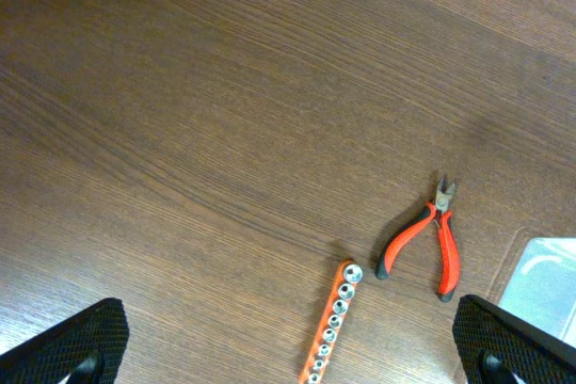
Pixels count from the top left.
<question>Is the pliers still farther away than 9 centimeters along the line the tool tip is pointing?
(a) No (b) Yes</question>
<answer>(b) Yes</answer>
<question>How far do I shift left or right to line up with the pliers?
(a) right: 13.1 centimeters (b) left: 13.1 centimeters</question>
<answer>(a) right: 13.1 centimeters</answer>
